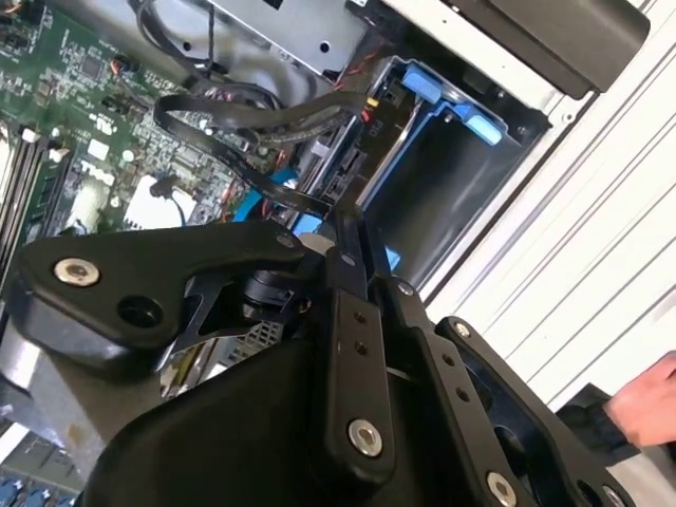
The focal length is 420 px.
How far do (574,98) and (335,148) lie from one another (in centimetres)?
9.8

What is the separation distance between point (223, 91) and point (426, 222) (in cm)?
17.0

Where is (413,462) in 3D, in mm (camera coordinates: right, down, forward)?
(14, 37, 74)

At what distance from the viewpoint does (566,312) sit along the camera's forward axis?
390 mm

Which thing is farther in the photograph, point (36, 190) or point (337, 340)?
point (36, 190)

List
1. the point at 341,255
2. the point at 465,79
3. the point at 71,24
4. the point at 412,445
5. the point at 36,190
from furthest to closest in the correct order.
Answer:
the point at 36,190, the point at 71,24, the point at 465,79, the point at 341,255, the point at 412,445

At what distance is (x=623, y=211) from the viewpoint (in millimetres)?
349

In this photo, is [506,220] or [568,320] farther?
[568,320]

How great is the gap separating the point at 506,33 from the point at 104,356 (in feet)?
0.53

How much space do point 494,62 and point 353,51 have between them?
0.09 m

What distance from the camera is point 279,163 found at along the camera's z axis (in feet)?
1.03

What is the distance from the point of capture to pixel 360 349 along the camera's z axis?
8.6 centimetres

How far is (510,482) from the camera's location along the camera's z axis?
0.07 meters

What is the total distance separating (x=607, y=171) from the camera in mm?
336

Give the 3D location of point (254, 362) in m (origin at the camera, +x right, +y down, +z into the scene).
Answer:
(-0.016, 0.021, 0.079)

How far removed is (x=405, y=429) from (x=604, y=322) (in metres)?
0.40

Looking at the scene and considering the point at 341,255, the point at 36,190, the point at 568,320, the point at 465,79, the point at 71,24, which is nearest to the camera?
the point at 341,255

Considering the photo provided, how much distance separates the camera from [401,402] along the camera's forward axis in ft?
0.28

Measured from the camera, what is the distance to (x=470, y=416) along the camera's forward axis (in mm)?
79

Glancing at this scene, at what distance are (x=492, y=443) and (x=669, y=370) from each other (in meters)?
0.64

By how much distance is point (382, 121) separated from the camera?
0.18m

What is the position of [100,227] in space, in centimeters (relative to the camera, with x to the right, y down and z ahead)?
(-19.4, -2.0, 34.2)
